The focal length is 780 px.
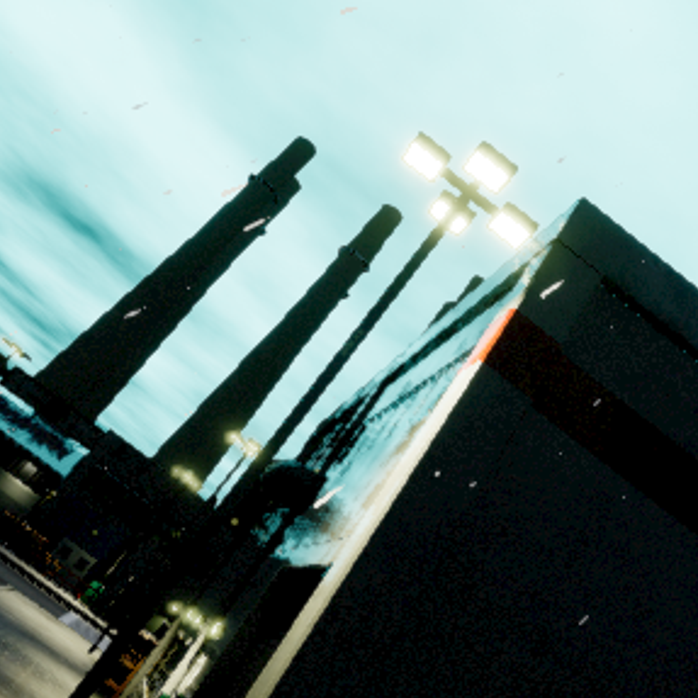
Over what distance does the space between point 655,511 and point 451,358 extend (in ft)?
16.8

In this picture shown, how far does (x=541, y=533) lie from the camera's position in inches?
440

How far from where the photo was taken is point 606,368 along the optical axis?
1199cm

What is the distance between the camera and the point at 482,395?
1123cm

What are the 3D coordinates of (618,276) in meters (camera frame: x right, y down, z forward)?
(4.47, -1.16, 12.13)

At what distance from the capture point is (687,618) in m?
11.3

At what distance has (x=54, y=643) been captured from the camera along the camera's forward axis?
108 feet

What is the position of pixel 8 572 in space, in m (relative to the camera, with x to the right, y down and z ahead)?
(-17.54, 11.38, 50.76)

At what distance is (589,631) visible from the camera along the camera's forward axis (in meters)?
11.0

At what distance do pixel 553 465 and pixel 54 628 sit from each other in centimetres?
3070

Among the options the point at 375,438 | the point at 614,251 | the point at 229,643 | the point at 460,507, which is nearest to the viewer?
the point at 460,507

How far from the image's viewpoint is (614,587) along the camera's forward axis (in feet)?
36.7

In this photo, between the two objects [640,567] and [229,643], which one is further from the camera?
[229,643]

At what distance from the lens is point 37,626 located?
34.2m

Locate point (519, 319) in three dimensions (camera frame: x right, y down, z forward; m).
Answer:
(2.66, -0.45, 11.63)

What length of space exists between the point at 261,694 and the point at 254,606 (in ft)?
23.7

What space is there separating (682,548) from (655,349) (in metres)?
2.97

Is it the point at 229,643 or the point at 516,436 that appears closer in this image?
the point at 516,436

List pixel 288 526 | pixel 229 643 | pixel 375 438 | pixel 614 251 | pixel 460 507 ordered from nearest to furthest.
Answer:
pixel 460 507, pixel 614 251, pixel 229 643, pixel 375 438, pixel 288 526

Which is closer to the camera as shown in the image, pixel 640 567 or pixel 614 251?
pixel 640 567

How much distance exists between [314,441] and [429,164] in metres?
21.5

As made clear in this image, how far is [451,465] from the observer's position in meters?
10.9

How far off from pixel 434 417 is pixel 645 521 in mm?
3483
